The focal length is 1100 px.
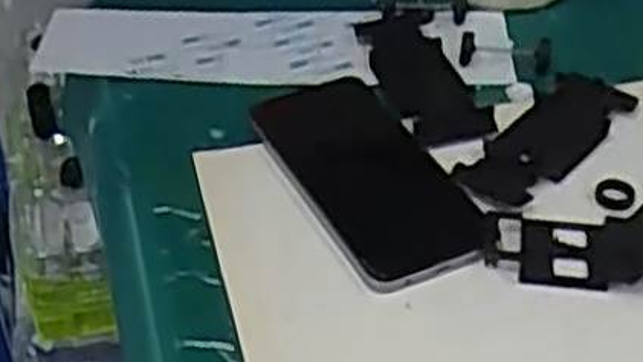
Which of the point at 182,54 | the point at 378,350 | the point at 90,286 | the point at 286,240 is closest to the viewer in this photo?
the point at 378,350

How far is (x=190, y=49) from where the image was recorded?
70.0 centimetres

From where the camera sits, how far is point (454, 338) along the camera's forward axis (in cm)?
51.3

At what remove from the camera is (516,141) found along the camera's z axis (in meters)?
0.622

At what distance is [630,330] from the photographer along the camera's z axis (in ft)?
1.701

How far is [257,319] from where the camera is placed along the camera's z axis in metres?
0.517

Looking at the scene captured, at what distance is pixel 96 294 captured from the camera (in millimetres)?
944

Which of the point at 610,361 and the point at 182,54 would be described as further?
the point at 182,54

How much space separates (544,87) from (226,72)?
0.630ft

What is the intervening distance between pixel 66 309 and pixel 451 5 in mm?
442

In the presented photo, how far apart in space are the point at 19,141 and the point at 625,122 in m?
0.644

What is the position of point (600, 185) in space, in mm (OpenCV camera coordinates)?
(146, 3, 592)

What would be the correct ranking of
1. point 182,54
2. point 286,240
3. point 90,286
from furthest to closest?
point 90,286
point 182,54
point 286,240

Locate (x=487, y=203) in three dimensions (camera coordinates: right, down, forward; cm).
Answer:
(8.5, 1.2, 57.5)

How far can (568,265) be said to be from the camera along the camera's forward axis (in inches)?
21.65

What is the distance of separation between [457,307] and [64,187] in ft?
1.803

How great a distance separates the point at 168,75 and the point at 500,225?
0.799 ft

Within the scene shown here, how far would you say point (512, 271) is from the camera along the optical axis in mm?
543

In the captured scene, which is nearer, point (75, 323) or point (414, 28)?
point (414, 28)

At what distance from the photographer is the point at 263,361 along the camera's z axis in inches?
19.61

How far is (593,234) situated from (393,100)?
151mm

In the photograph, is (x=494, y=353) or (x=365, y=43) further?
(x=365, y=43)

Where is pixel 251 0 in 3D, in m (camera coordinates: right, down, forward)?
(-0.048, -0.121, 0.741)
